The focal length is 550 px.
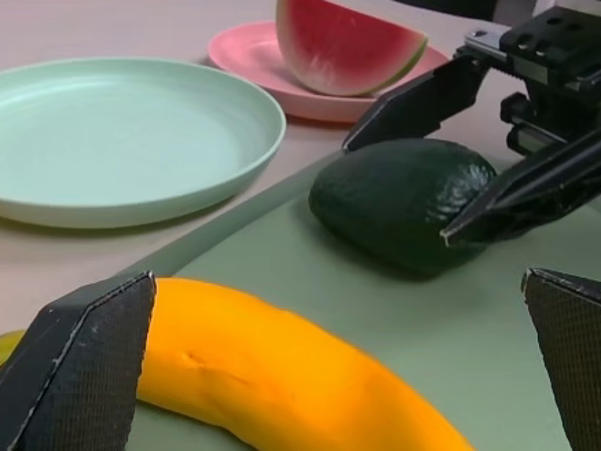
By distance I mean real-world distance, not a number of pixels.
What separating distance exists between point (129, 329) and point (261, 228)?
174mm

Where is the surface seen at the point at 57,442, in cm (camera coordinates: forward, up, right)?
(6.2, -2.6, -2.9)

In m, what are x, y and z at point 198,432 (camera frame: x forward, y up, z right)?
(0.163, -0.064, -0.031)

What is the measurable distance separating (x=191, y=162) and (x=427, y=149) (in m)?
0.141

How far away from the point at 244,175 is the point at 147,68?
0.164 meters

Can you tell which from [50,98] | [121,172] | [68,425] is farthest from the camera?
[50,98]

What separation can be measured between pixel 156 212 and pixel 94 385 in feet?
0.599

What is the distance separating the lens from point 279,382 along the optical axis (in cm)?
14.2

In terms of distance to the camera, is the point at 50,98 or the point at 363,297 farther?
the point at 50,98

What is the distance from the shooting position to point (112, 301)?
3.19 inches

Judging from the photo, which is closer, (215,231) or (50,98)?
(215,231)

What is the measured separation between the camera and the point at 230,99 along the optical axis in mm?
358

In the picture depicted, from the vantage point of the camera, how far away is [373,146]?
242mm

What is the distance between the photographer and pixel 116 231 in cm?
25.2

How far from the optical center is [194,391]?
15.0 centimetres

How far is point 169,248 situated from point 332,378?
12.5cm

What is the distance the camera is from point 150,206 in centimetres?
24.4

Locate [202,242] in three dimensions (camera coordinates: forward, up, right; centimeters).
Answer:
(24.8, -0.8, -4.5)

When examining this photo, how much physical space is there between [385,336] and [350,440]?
0.250ft

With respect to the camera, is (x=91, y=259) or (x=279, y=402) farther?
(x=91, y=259)

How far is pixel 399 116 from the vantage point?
0.250 metres

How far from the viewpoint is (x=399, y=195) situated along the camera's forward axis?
0.707 ft

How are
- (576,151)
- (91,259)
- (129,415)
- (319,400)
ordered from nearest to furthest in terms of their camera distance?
(129,415) < (319,400) < (576,151) < (91,259)
